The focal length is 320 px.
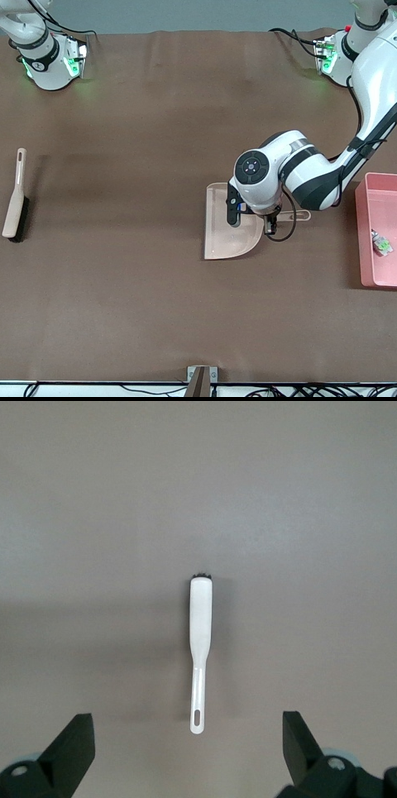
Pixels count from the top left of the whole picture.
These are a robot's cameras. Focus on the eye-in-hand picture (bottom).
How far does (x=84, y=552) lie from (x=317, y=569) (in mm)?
442

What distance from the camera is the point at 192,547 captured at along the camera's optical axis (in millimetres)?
600

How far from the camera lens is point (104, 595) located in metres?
0.62

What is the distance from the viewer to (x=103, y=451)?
58.4 cm

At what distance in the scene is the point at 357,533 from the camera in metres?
0.58

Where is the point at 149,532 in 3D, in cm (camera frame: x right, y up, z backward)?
(-9.1, 12.4, -60.0)

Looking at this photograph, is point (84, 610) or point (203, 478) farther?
point (84, 610)

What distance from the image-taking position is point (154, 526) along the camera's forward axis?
1.962 feet

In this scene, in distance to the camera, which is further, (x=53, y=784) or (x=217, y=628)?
(x=217, y=628)

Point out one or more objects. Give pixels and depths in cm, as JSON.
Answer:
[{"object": "beige brush", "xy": [200, 633], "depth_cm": 57.2}]

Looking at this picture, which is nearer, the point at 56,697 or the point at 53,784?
the point at 53,784

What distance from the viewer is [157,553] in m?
0.60

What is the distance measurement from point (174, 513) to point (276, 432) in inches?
9.19

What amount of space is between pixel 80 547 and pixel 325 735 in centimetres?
61.0

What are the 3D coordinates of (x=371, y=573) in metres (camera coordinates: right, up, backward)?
(0.328, 0.049, -0.592)

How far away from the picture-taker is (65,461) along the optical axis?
59.0 cm

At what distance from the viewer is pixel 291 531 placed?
0.59 metres

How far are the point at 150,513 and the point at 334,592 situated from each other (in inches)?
14.85
